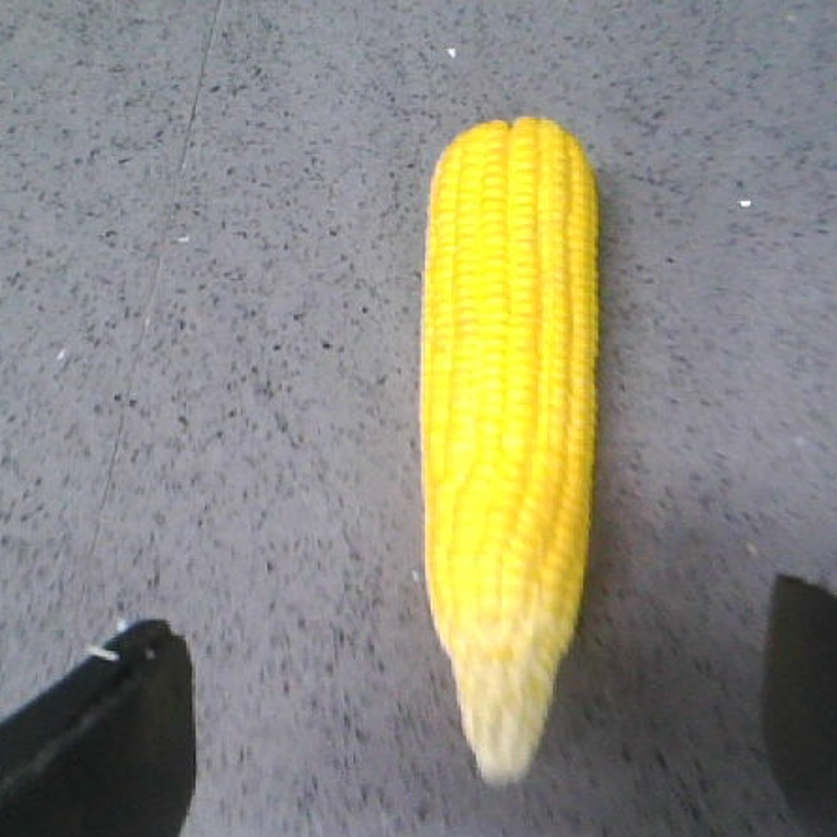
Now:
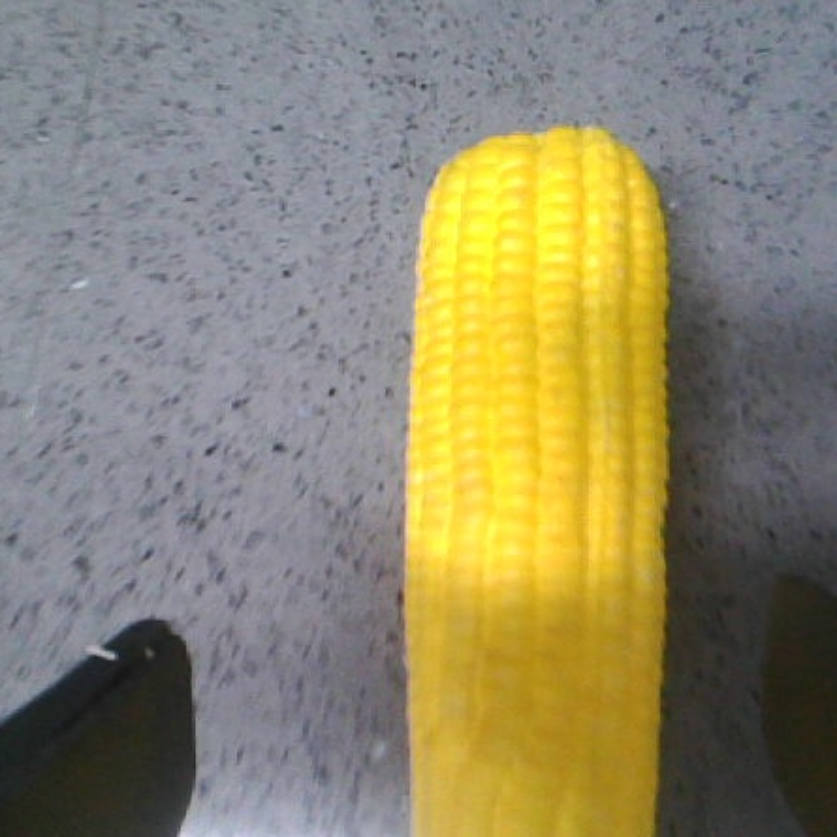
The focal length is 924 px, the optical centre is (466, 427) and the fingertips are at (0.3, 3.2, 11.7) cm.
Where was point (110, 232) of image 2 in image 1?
[207, 205]
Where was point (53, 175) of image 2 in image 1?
[167, 167]
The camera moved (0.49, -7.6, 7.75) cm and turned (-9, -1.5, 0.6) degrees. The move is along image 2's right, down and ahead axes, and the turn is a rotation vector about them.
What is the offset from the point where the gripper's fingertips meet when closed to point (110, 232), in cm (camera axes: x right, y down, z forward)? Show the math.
Same point in image 1: (207, 205)
Lens distortion: small
Without the rotation = (207, 205) rotated by (9, 1.5, -0.6) degrees = (217, 49)
Parallax in y = 49 − 232 = -183 px
Pixels from centre = 49 − 427 = -378 px
Depth = (focal length × move down − pixels from centre × move ahead) / parallax = (924 × (-7.6) − (-378) × 7.75) / (-183) = (-7022.4 − (-2929.5)) / (-183) = -4092.9 / (-183) = 22.4 cm
Right of the camera = (x − centre x) × depth / focal length = (110 − 466) × 22.4 / 924 = -8.6 cm
Down from the camera = (y − centre y) × depth / focal length = (232 − 427) × 22.4 / 924 = -4.7 cm
From the fingertips = (right, down, depth) − fingertips = (-8.6, -4.7, 22.4) − (0.3, 3.2, 11.7) = (-8.9, -7.9, 10.7) cm
Between the fingers? no
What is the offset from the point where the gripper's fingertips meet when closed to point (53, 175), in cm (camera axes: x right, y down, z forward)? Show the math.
Same point in image 1: (167, 167)
Lens distortion: small
Without the rotation = (167, 167) rotated by (9, 1.5, -0.6) degrees = (173, 8)
Parallax in y = 8 − 175 = -167 px
Pixels from centre = 8 − 427 = -419 px
Depth = (focal length × move down − pixels from centre × move ahead) / parallax = (924 × (-7.6) − (-419) × 7.75) / (-167) = (-7022.4 − (-3247.25)) / (-167) = -3775.15 / (-167) = 22.6 cm
Right of the camera = (x − centre x) × depth / focal length = (53 − 466) × 22.6 / 924 = -10.1 cm
Down from the camera = (y − centre y) × depth / focal length = (175 − 427) × 22.6 / 924 = -6.2 cm
From the fingertips = (right, down, depth) − fingertips = (-10.1, -6.2, 22.6) − (0.3, 3.2, 11.7) = (-10.4, -9.4, 10.9) cm
Between the fingers? no
